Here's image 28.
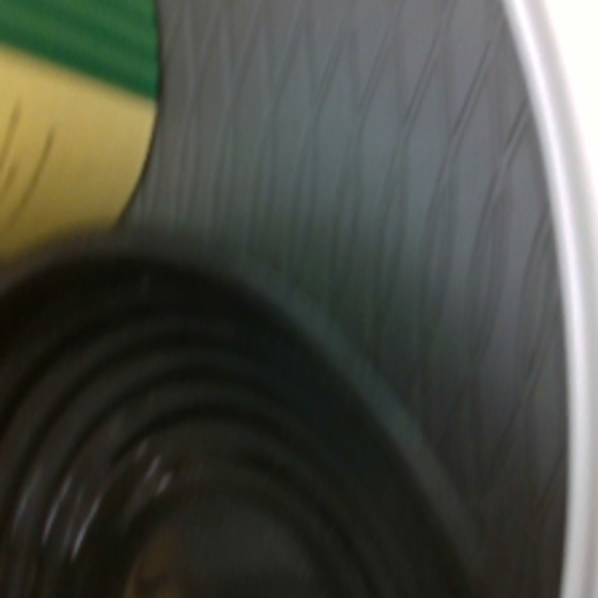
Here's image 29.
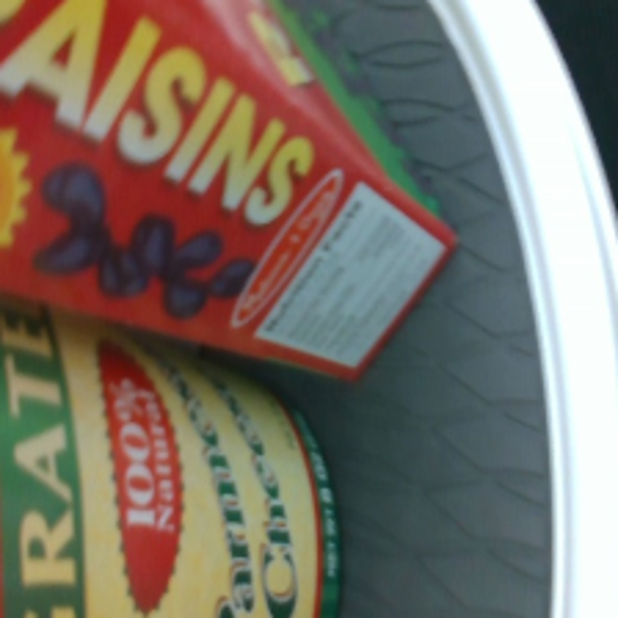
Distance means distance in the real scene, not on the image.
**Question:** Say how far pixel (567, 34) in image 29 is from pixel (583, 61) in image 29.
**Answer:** 1.3 cm

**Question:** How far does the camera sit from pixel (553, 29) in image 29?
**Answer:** 33.2 cm

